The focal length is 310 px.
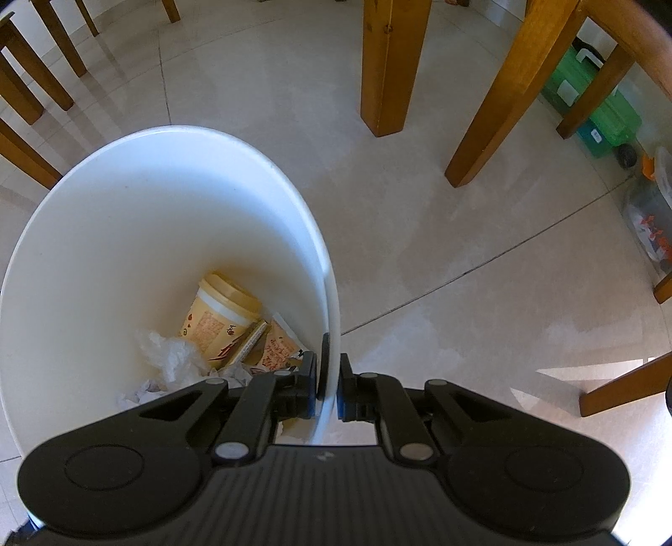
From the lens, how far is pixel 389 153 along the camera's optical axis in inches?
16.53

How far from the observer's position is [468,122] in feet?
1.489

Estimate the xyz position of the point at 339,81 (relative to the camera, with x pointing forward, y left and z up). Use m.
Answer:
(0.457, -0.002, 0.372)

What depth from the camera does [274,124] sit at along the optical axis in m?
0.421

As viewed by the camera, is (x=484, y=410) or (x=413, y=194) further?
(x=413, y=194)

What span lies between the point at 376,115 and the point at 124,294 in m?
0.393

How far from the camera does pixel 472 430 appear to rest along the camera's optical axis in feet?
0.203

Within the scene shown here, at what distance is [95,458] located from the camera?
0.144ft

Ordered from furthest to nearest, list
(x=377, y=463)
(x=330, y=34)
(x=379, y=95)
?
(x=330, y=34)
(x=379, y=95)
(x=377, y=463)

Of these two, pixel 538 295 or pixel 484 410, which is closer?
pixel 484 410

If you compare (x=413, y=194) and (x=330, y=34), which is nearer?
(x=413, y=194)

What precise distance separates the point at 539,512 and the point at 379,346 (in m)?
0.321

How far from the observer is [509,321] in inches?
14.70

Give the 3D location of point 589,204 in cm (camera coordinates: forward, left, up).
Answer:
(43.9, -48.5, 17.2)

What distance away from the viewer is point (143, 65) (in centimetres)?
46.7

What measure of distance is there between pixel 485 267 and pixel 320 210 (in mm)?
233

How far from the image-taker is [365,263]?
37.4cm

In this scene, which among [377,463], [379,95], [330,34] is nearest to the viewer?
[377,463]

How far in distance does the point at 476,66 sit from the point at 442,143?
31.5 cm

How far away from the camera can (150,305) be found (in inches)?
7.81

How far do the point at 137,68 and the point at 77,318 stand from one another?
688 mm

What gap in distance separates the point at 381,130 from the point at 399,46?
5.65 inches

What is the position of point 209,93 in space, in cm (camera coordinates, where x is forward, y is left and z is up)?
(43.7, 23.0, 35.5)
